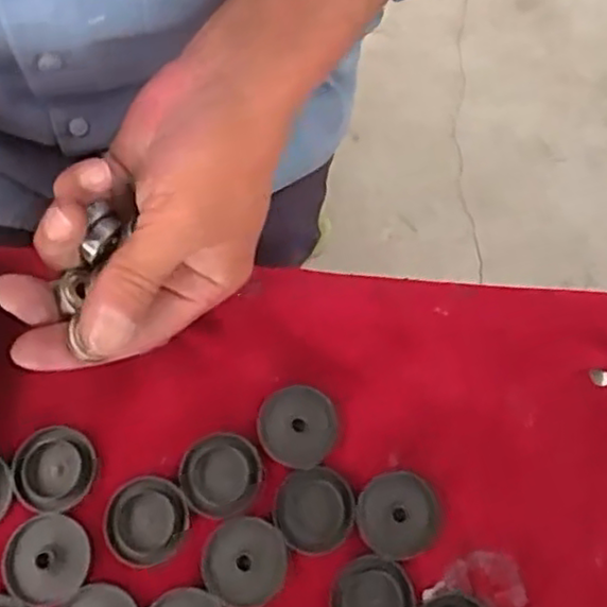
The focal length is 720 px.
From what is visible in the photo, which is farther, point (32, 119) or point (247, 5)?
point (32, 119)

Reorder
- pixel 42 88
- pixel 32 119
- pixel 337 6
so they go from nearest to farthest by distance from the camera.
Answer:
pixel 337 6
pixel 42 88
pixel 32 119

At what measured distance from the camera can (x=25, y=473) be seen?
1.029 feet

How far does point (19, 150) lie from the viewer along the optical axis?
450 millimetres

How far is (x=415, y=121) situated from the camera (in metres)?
1.150

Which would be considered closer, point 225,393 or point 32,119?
point 225,393

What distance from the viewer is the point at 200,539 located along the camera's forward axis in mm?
307

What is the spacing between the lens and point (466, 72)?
1161mm

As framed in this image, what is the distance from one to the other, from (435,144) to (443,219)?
132mm

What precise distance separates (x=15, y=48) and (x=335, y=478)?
0.245 metres

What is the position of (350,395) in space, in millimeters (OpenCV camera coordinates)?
(21, 39, 322)

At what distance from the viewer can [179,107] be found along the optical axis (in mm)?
282

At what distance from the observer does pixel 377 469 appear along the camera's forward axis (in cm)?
31.9

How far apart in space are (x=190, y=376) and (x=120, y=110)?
0.184 meters

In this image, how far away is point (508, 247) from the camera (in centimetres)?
107.1

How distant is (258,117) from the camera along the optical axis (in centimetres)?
28.3

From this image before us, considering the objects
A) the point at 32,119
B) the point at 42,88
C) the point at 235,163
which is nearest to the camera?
the point at 235,163

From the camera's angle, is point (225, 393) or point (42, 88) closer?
point (225, 393)

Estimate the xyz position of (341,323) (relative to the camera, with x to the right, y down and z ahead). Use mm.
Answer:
(17, 8, 328)

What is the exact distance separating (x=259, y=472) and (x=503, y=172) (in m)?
0.920

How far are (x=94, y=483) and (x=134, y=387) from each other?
0.133ft

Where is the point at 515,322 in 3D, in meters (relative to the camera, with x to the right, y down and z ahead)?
(0.097, 0.008, 0.334)

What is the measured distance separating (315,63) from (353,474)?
17.5cm
